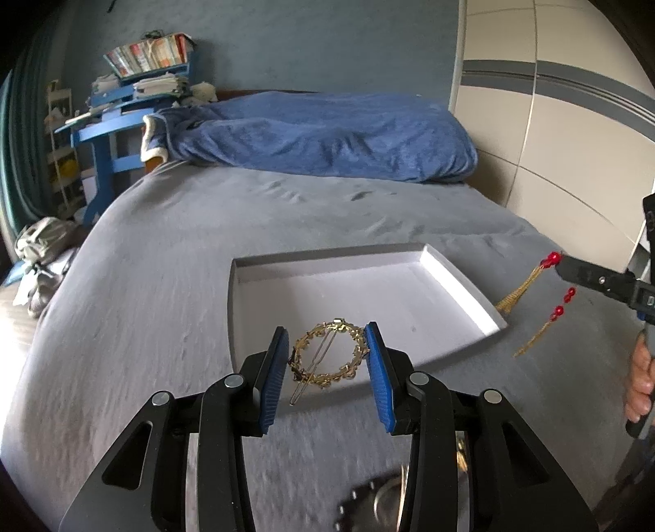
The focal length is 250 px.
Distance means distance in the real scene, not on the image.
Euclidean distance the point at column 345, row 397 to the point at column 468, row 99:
84.1in.
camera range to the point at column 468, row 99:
54.2in.
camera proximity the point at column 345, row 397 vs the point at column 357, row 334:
The point at column 357, row 334.
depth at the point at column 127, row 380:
6.7in.
